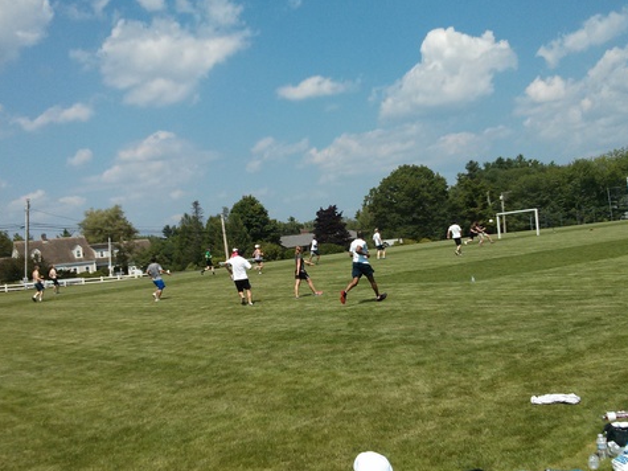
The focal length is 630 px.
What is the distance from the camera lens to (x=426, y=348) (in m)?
10.4

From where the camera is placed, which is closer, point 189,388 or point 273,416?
point 273,416

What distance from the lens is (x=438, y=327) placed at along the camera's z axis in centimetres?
1216

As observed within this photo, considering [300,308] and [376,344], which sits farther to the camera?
[300,308]

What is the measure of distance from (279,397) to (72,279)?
210ft

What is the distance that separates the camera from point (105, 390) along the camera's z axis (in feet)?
34.5

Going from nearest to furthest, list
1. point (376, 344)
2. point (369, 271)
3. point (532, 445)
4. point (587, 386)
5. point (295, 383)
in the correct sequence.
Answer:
point (532, 445), point (587, 386), point (295, 383), point (376, 344), point (369, 271)

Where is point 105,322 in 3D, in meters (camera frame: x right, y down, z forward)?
(-6.86, 2.84, 20.69)

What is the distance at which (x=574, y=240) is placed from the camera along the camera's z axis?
36707 millimetres

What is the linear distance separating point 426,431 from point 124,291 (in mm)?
33924

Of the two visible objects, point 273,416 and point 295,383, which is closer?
point 273,416

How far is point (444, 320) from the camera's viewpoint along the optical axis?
1276 cm

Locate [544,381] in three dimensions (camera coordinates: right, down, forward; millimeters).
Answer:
(2829, 1795, 7760)

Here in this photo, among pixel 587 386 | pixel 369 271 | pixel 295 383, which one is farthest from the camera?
pixel 369 271

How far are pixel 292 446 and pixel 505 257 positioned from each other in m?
22.9

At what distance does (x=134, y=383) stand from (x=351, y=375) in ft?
12.9

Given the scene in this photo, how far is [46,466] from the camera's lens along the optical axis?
23.7 feet

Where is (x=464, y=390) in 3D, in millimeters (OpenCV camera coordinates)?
(1873, 1929, 7850)

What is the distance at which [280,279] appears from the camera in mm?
30954

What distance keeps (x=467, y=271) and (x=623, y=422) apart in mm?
17066

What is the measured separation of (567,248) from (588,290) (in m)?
16.4

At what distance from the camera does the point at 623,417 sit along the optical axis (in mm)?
6191

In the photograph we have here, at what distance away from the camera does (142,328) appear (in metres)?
17.7
